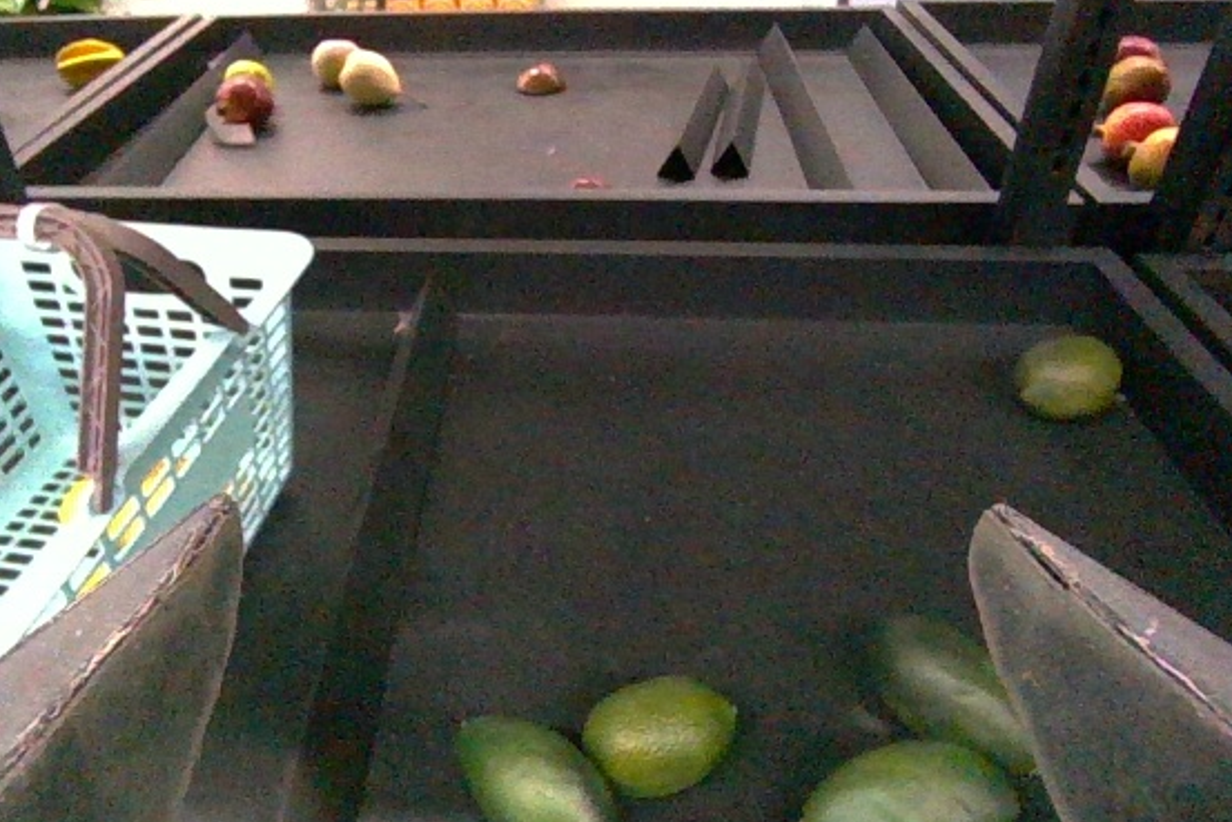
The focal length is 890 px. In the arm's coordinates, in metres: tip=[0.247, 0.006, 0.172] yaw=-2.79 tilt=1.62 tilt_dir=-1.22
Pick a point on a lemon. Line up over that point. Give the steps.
Lemon: at (658, 734)
Spot straight below the gripper: below the image
Error right in the image ≈ 0.046 m
Error up in the image ≈ 0.236 m
Image right, in the arm's axes = (cos(yaw), sin(yaw)) = (cos(-2.79), sin(-2.79)) = (-0.939, -0.344)
Image up, in the arm's axes = (-sin(yaw), cos(yaw)) = (0.344, -0.939)
Move = error right · image right + error up · image up = 0.046 · (-0.939, -0.344) + 0.236 · (0.344, -0.939) = (0.038, -0.237) m
Target = tip + move = (0.247, 0.006) + (0.038, -0.237) = (0.285, -0.231) m
Distance to move = √(0.038² + (-0.237)²) = 0.240 m
Lined up before moving (within 0.02 m)? 0.240 ≥ 0.02, so no
